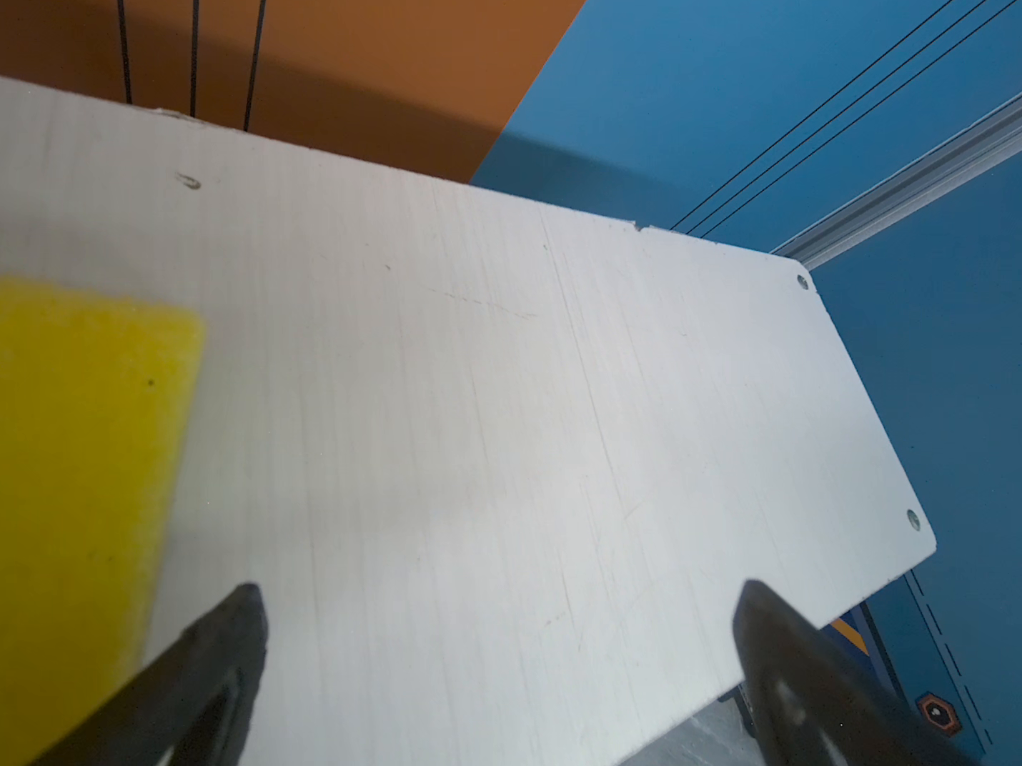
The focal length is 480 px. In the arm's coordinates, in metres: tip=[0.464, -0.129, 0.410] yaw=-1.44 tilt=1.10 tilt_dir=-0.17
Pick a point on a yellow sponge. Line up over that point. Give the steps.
Yellow sponge: pixel (13, 392)
Going straight down, the gripper lands at: (408, 625)
Error right in the image ≈ -0.092 m
Error up in the image ≈ 0.034 m
Image right, in the arm's axes = (cos(yaw), sin(yaw)) = (cos(-1.44), sin(-1.44)) = (0.130, -0.991)
Image up, in the arm's axes = (-sin(yaw), cos(yaw)) = (0.991, 0.130)
Move = error right × image right + error up × image up = -0.092 × (0.130, -0.991) + 0.034 × (0.991, 0.130) = (0.022, 0.096) m
New position = tip + move = (0.464, -0.129) + (0.022, 0.096) = (0.486, -0.033) m
Length of the move = √(0.022² + 0.096²) = 0.098 m
Lined up before the move (within 0.02 m)? 0.098 ≥ 0.02, so no
